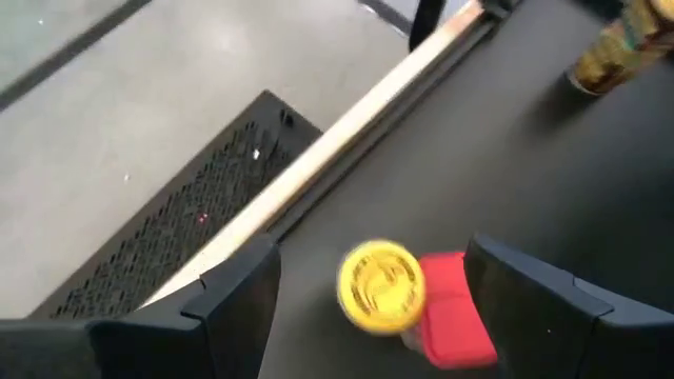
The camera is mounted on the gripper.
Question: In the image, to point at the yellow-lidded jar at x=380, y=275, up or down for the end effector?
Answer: Down.

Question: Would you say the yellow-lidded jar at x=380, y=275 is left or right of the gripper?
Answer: Right.

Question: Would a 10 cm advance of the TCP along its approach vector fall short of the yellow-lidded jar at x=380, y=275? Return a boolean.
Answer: False

